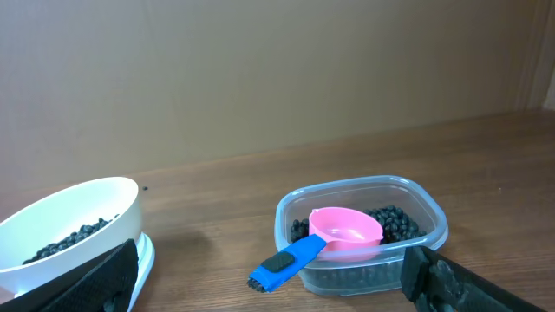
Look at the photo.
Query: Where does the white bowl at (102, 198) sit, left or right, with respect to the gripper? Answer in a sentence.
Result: Compared with the jaws, the white bowl at (102, 198) is off to the left.
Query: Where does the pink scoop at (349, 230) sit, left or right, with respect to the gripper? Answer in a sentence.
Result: Compared with the jaws, the pink scoop at (349, 230) is off to the right.
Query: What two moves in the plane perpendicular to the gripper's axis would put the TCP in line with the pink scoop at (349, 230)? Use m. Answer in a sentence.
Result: Aligning the claw with the pink scoop at (349, 230) in the tool frame takes 0.08 metres right and 0.13 metres down.
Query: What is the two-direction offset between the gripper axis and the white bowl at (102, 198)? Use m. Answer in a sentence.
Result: To line the gripper up with the white bowl at (102, 198) in its own frame, it should move 0.25 metres left and 0.15 metres down.
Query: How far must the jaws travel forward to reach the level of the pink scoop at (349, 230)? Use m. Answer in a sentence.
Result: In the gripper's forward direction, the gap from the tips to the pink scoop at (349, 230) measures 0.17 metres.
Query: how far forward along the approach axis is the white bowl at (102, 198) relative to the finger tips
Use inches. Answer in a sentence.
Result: The gripper's remaining advance to be level with the white bowl at (102, 198) is 10 inches.
